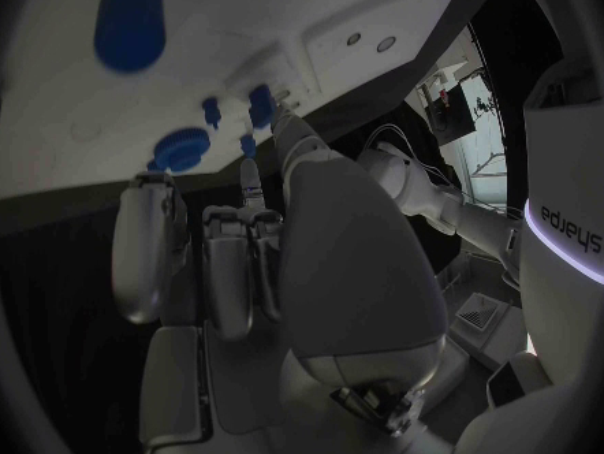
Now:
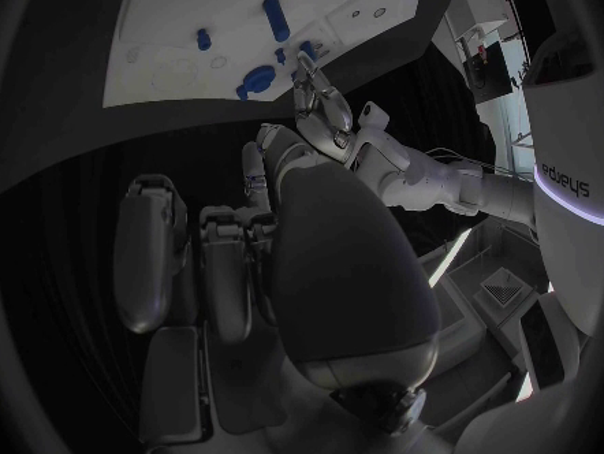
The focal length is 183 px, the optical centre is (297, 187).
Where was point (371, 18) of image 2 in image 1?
[371, 52]
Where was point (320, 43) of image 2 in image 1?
[286, 89]
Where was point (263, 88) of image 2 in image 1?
[188, 164]
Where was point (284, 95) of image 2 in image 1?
[233, 163]
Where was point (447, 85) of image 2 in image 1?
[411, 132]
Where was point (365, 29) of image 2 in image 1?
[357, 70]
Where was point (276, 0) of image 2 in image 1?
out of view
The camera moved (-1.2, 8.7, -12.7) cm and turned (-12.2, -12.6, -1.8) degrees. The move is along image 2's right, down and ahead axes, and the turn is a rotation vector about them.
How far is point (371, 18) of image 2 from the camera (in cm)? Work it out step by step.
In image 1: (371, 52)
Lens distortion: too large to triangulate
Estimated depth ≈ 23.8 cm
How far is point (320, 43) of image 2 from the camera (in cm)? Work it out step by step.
In image 1: (286, 89)
Lens distortion: too large to triangulate
Estimated depth ≈ 27.2 cm
